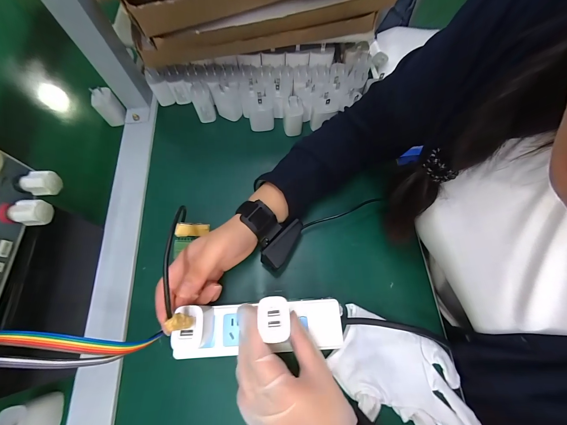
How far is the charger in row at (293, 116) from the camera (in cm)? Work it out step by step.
Edge pixels: (295, 95), (292, 136)
Real size: about 6.7 cm
Apparent size = sqrt((295 - 292)^2 + (136 - 95)^2) = 41 px
Focal length: about 250 px
Distance = focal length * real size / apparent size = 250 * 6.7 / 41 = 40.9 cm
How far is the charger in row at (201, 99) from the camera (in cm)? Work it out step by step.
Edge pixels: (195, 81), (209, 122)
Real size: about 7.3 cm
Apparent size = sqrt((209 - 195)^2 + (122 - 81)^2) = 43 px
Distance = focal length * real size / apparent size = 250 * 7.3 / 43 = 42.4 cm
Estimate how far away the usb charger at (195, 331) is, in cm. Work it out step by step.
Edge pixels: (192, 305), (192, 349)
Real size: about 4.6 cm
Apparent size = 349 - 305 = 44 px
Distance = focal length * real size / apparent size = 250 * 4.6 / 44 = 26.1 cm
